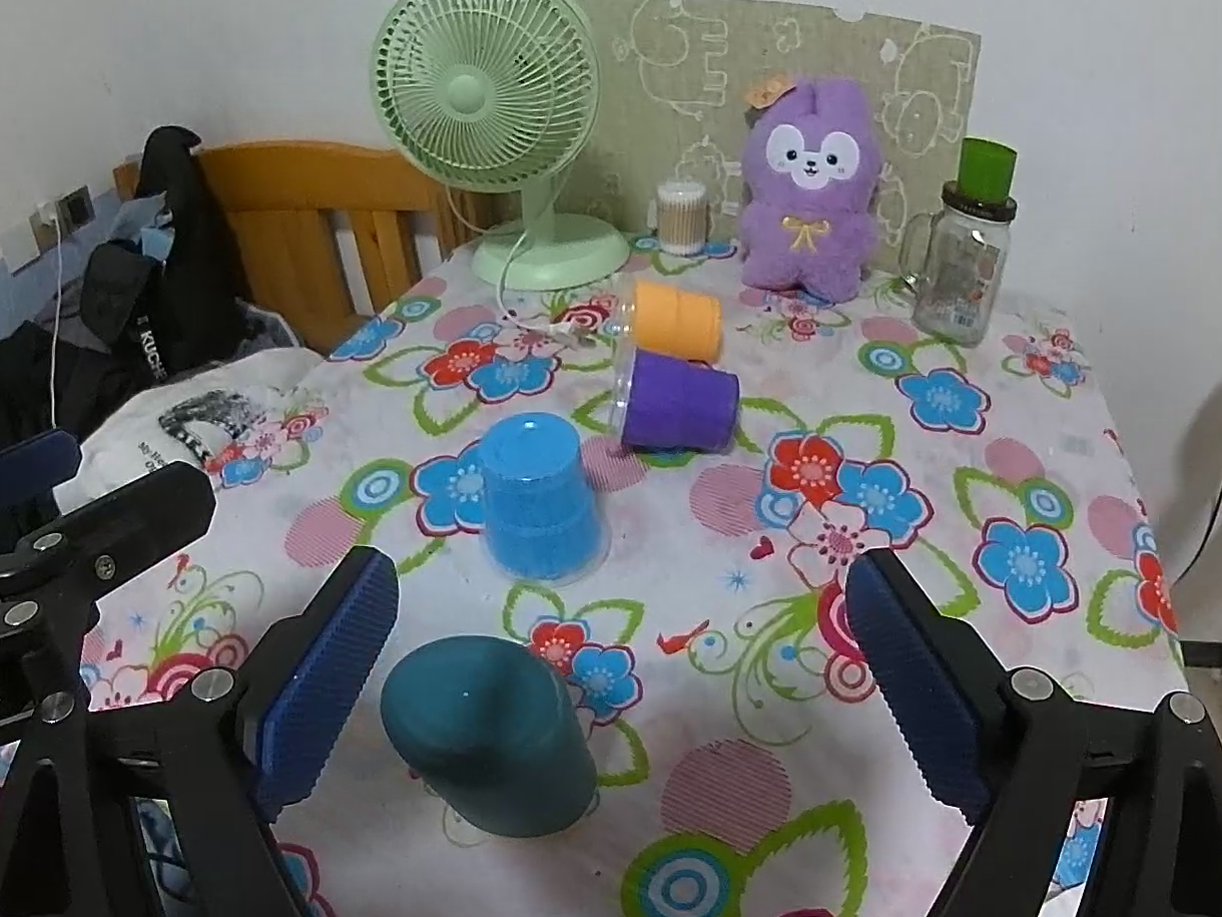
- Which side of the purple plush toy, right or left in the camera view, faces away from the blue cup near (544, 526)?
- Right
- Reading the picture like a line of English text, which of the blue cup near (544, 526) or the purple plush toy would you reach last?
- The purple plush toy
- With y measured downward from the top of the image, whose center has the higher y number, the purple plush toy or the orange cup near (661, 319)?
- The orange cup
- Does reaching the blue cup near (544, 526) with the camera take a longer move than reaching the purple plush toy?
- No
